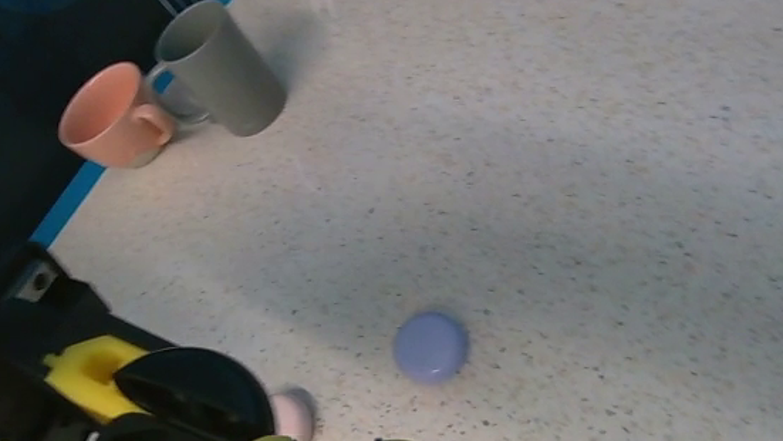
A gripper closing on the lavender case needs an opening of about 4.9cm.
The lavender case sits 36.5cm from the camera.
